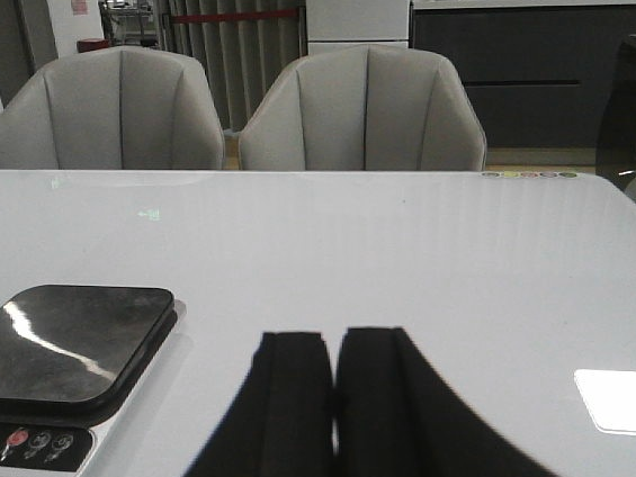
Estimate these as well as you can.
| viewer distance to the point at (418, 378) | 9.8 centimetres. |
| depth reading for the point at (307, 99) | 112.7 centimetres. |
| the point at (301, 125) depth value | 113.0 centimetres. |
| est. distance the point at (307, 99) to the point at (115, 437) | 87.2 centimetres. |
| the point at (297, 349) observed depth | 11.3 centimetres. |
